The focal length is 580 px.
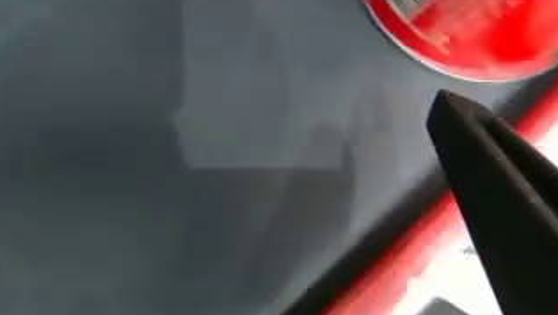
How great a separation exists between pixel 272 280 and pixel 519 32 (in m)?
0.08

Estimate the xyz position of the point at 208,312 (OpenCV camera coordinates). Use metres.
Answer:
(-0.019, 0.040, 0.152)

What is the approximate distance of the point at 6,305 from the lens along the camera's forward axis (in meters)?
0.14

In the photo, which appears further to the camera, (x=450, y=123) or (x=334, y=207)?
(x=334, y=207)

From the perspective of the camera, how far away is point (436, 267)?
6.71 inches

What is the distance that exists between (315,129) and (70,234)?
72 millimetres

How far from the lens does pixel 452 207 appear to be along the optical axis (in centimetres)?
16.9

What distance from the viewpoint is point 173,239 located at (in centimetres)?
15.3

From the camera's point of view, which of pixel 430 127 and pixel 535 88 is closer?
pixel 430 127

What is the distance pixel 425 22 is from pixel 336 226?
5.7 cm

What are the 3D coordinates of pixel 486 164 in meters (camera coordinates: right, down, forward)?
(0.037, 0.001, 0.118)

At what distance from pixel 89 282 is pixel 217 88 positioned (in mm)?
63

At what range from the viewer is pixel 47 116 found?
0.15 meters

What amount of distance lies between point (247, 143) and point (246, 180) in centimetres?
1.0

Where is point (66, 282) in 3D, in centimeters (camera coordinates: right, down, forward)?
(-5.6, 3.3, 14.8)

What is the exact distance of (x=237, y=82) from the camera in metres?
0.16

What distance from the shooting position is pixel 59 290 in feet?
0.48

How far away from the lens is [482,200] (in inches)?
4.70

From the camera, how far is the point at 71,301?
14.7 cm

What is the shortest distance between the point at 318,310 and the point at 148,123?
67 millimetres
